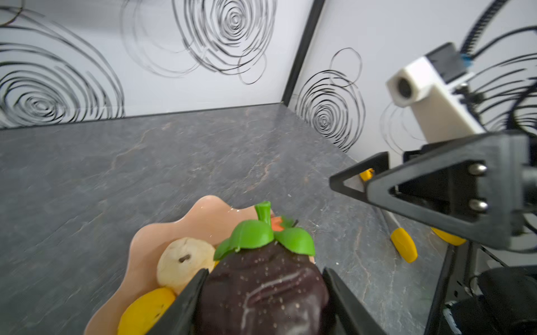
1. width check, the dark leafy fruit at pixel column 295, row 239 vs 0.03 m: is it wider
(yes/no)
No.
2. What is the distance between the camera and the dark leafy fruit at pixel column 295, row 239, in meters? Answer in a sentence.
The range from the camera to the dark leafy fruit at pixel column 295, row 239 is 0.083 m.
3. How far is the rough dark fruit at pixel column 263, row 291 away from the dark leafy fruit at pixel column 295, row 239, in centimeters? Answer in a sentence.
Taking depth into account, the rough dark fruit at pixel column 263, row 291 and the dark leafy fruit at pixel column 295, row 239 are 2.4 cm apart.
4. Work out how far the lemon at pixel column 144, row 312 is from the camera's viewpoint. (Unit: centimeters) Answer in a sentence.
The z-distance from the camera to the lemon at pixel column 144, row 312 is 17.9 cm.
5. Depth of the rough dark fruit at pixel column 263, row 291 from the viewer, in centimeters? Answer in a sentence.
The rough dark fruit at pixel column 263, row 291 has a depth from the camera of 6.7 cm.
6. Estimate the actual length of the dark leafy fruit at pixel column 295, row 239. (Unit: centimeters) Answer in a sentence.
Tip to tip, the dark leafy fruit at pixel column 295, row 239 measures about 1.8 cm.
